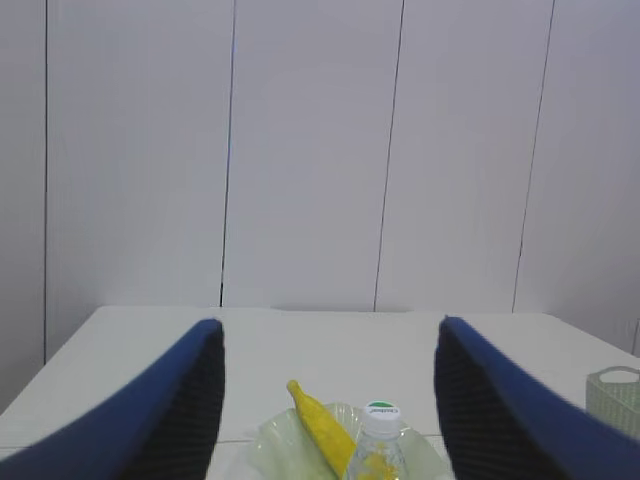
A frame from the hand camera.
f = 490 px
Relative to the gripper's current aim, how far over and up or down is the bottle cap? -> right: 2 inches, then down: 8 inches
Along the tool's pointing axis, how far past the tip is the bottle cap? -> 8 inches
